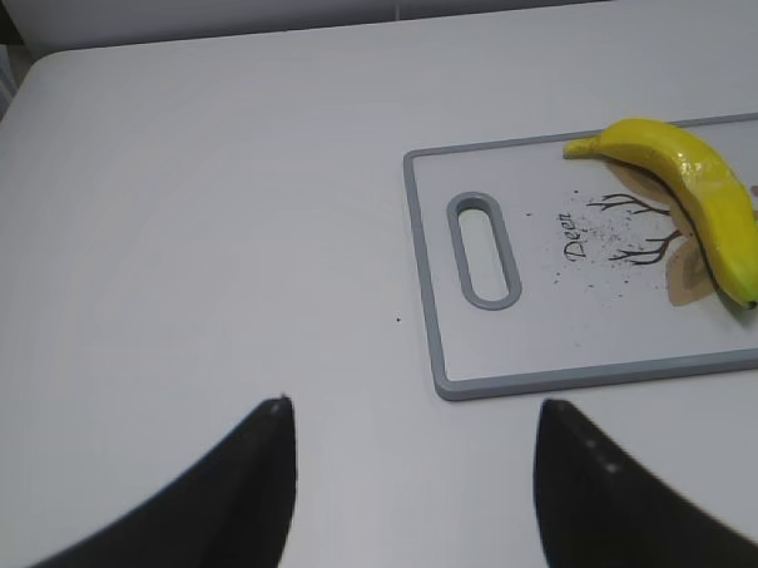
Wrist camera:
Relative to my gripper, is the board @ [501, 339] on the left or the right?
=> Going by the photo, right.
From the fingertips, how far forward (along the gripper axis) is the board @ [501, 339]?
=> It's 10.0 inches.
